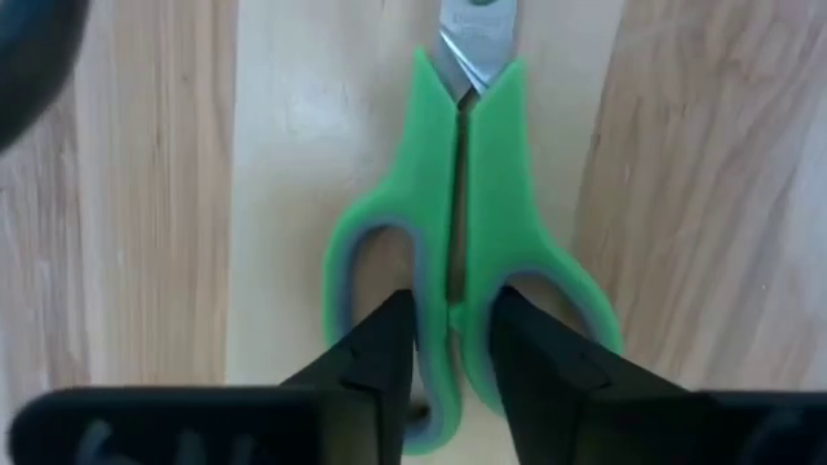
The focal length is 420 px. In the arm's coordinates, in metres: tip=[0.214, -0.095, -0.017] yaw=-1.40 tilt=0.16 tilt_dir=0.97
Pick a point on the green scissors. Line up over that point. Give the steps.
Green scissors: pixel (502, 220)
Going straight down, the gripper lands at: (455, 309)
Offset right in the picture ≈ 0.011 m
Offset up in the picture ≈ 0.027 m
Picture right, in the arm's axes = (cos(yaw), sin(yaw)) = (cos(-1.40), sin(-1.40)) = (0.170, -0.985)
Picture up, in the arm's axes = (-sin(yaw), cos(yaw)) = (0.985, 0.170)
Move = offset right × picture right + offset up × picture up = 0.011 × (0.170, -0.985) + 0.027 × (0.985, 0.170) = (0.028, -0.006) m
Goal = tip + move = (0.214, -0.095) + (0.028, -0.006) = (0.242, -0.101) m
Distance to move = √(0.028² + (-0.006)²) = 0.029 m
Lined up already (within 0.02 m)? 0.029 ≥ 0.02, so no
